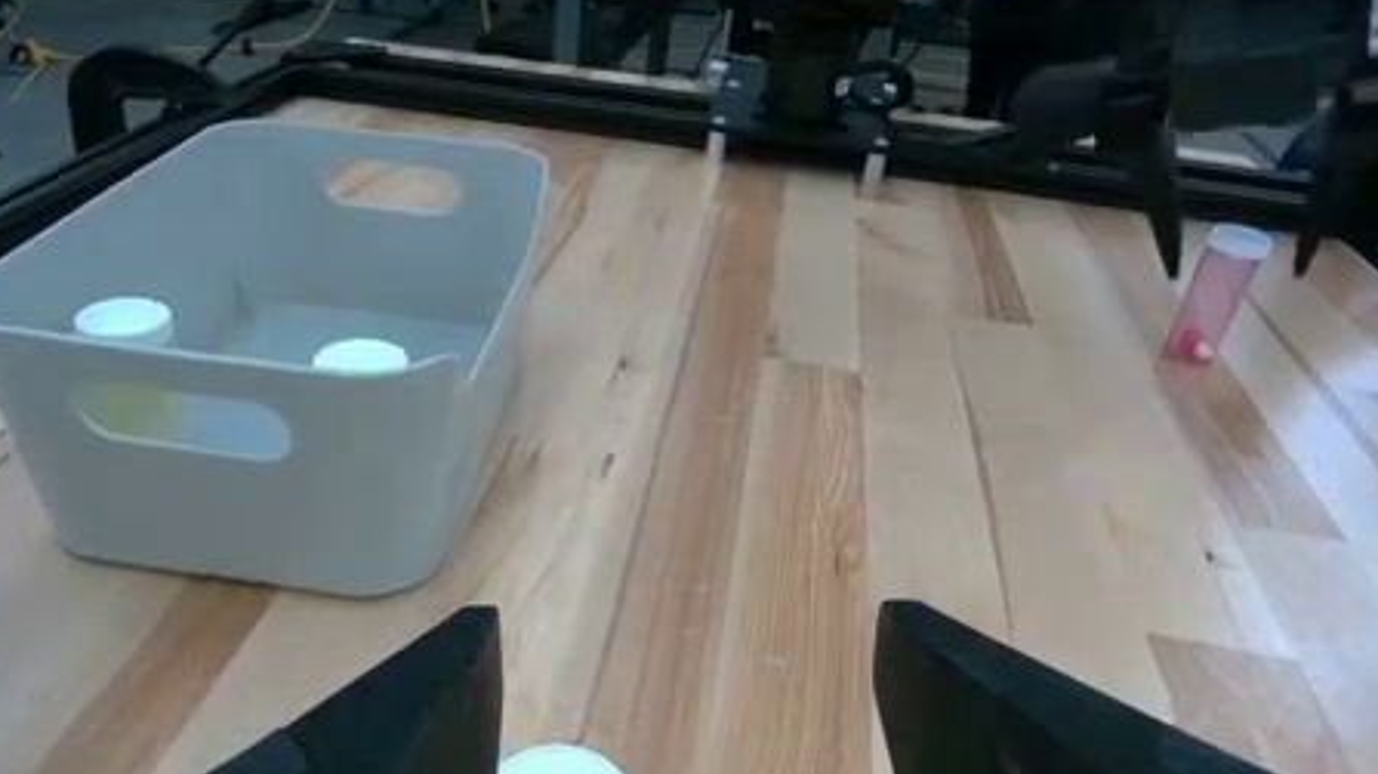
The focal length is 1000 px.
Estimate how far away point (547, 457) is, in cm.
37.7
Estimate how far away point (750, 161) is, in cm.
69.6
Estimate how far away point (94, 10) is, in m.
4.26
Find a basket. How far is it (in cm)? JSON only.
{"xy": [275, 470], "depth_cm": 27.3}
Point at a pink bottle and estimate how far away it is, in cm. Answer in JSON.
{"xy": [1234, 248], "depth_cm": 46.3}
